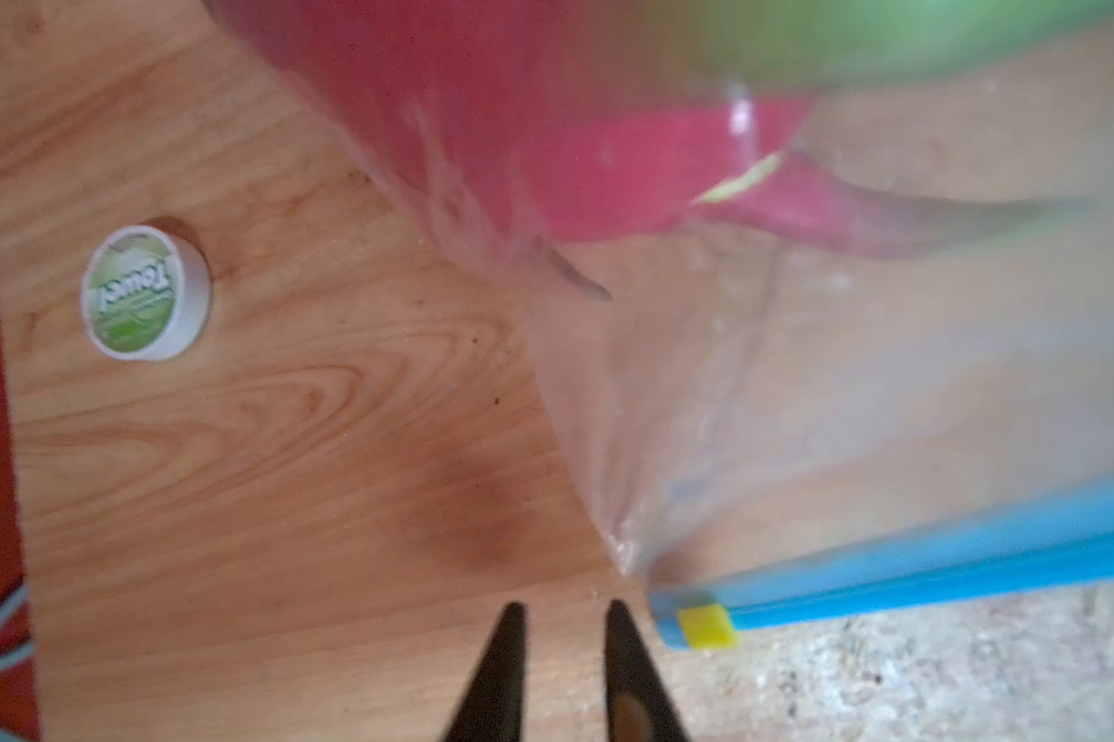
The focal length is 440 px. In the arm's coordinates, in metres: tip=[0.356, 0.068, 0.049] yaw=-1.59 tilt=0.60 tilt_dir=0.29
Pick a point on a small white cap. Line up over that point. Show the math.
Small white cap: pixel (146, 277)
Where the gripper would land: (584, 568)
Offset right in the image: about -0.158 m
Offset up in the image: about 0.091 m
Image right, in the arm's axes = (cos(yaw), sin(yaw)) = (cos(-1.59), sin(-1.59)) = (-0.019, -1.000)
Image up, in the arm's axes = (-sin(yaw), cos(yaw)) = (1.000, -0.019)
Move = offset right * image right + offset up * image up = -0.158 * (-0.019, -1.000) + 0.091 * (1.000, -0.019) = (0.094, 0.156) m
New position = tip + move = (0.356, 0.068) + (0.094, 0.156) = (0.450, 0.224) m
Distance to move = sqrt(0.094^2 + 0.156^2) = 0.182 m
Lined up before moving (within 0.02 m)? 0.182 >= 0.02, so no
